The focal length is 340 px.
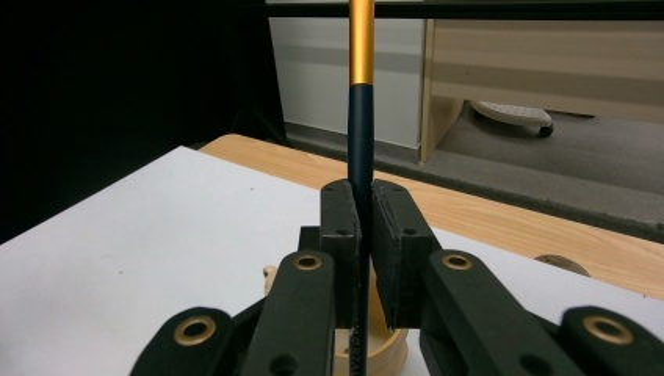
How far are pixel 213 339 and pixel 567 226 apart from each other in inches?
16.38

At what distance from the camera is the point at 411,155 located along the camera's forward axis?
5.100ft

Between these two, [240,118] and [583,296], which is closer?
[583,296]

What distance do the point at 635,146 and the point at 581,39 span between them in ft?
2.60

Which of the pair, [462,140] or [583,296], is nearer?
[583,296]

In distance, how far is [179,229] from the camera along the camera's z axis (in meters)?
0.39

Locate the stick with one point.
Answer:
(360, 94)

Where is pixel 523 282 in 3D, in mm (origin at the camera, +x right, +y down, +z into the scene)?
(165, 80, 289)

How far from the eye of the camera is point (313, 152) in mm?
1738

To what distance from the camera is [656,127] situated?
162.3cm

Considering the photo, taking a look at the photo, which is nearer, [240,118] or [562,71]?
[562,71]

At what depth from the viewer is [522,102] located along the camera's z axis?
1.24 m

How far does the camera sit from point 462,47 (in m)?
1.23

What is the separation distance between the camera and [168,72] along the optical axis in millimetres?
1043

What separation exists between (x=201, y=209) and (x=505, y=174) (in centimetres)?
135.6

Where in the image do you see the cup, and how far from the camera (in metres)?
[384, 347], 0.177 metres

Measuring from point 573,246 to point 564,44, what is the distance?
1032 mm

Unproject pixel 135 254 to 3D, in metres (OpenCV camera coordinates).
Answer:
(-0.211, 0.071, 0.365)

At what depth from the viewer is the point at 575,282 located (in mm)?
284
